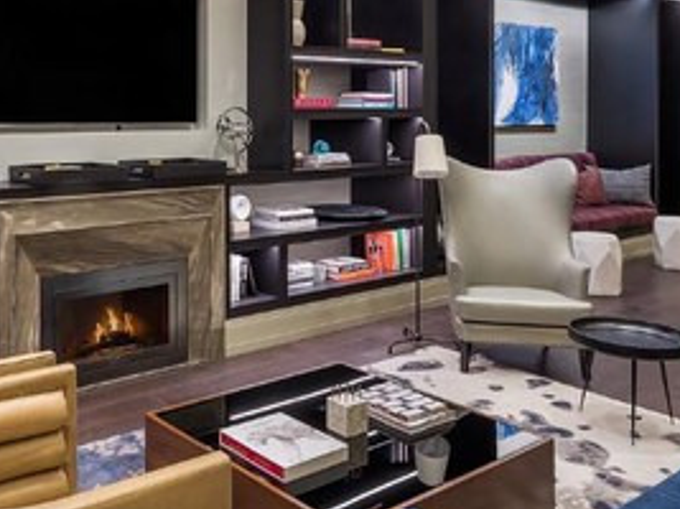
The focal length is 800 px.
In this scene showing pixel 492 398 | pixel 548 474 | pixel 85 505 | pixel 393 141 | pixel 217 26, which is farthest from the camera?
pixel 393 141

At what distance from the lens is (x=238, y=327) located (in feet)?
14.8

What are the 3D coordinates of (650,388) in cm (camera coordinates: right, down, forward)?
(143, 61, 416)

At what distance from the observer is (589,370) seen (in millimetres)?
3991

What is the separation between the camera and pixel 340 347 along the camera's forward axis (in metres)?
4.67

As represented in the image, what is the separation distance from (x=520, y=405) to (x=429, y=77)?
2.47 m

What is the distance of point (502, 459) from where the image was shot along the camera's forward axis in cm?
258

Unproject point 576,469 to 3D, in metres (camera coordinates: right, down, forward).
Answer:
(0.84, 0.77, 3.21)

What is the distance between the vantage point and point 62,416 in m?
1.83

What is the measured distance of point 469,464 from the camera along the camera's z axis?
101 inches

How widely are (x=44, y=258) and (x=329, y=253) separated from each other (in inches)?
87.7

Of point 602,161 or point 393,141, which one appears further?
point 602,161

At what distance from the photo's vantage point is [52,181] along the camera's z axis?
351cm

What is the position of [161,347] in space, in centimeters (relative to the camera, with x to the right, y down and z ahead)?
(-94, 48, 416)

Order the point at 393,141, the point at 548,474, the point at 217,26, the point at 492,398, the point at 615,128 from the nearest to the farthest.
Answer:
the point at 548,474 → the point at 492,398 → the point at 217,26 → the point at 393,141 → the point at 615,128

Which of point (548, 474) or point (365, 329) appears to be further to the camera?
point (365, 329)

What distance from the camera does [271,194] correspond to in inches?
199

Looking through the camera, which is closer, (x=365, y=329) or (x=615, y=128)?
(x=365, y=329)

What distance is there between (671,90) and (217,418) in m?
6.76

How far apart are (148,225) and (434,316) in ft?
7.16

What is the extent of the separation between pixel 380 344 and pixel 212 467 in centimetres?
331

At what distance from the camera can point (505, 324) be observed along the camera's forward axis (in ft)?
13.7

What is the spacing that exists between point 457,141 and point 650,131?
2.56 metres
